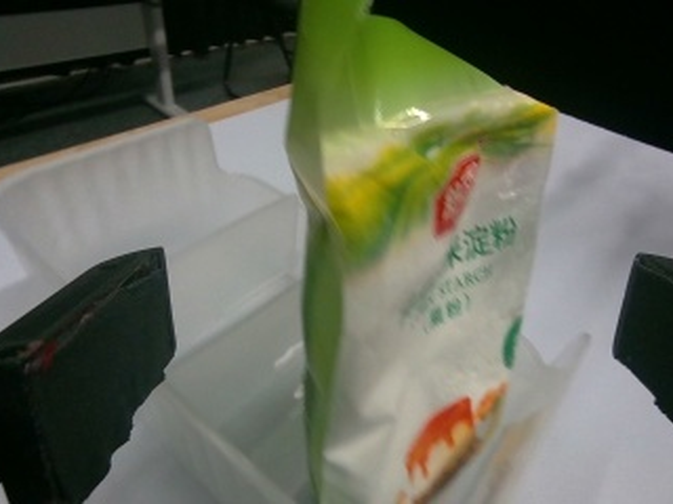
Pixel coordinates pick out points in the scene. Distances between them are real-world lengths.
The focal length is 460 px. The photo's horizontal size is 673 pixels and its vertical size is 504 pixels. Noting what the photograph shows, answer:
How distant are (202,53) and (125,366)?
103.69 inches

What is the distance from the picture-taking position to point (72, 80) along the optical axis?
200.5 centimetres

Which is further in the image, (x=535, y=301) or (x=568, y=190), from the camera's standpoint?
(x=568, y=190)

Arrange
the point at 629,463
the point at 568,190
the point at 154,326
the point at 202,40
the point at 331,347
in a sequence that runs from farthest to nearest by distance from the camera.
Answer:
1. the point at 202,40
2. the point at 568,190
3. the point at 629,463
4. the point at 331,347
5. the point at 154,326

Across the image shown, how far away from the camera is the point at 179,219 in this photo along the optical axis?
0.288m

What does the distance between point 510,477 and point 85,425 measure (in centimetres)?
20.7

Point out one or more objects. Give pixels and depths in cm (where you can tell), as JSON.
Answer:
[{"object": "pouch", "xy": [421, 276]}, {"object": "container", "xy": [118, 200], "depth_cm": 25.4}]

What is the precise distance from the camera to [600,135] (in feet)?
1.842

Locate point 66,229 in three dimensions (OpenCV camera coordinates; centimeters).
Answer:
(-13.7, -1.1, 23.6)

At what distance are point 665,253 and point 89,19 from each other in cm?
175.4

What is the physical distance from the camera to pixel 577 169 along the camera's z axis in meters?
0.482

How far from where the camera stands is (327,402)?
11.4 cm

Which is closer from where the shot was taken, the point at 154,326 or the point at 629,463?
the point at 154,326

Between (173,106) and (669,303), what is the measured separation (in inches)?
78.14

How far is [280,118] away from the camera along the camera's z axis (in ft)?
1.616

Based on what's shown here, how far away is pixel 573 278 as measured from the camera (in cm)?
34.0

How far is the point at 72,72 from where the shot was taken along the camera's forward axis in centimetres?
202.8

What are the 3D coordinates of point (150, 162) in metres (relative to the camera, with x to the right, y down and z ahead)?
(-0.105, -0.050, 0.261)
